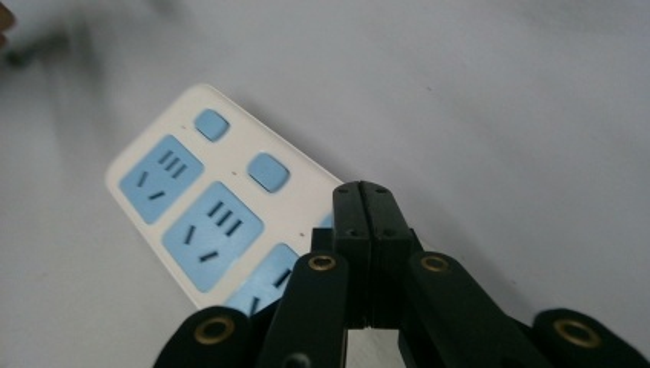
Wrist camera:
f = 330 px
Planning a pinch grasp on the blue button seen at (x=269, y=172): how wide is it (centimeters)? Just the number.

1.1

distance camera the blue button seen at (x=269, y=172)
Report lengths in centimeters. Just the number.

13.6

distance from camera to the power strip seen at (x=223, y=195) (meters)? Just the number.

0.138

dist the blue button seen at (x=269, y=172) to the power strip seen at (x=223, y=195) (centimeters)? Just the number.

2.2

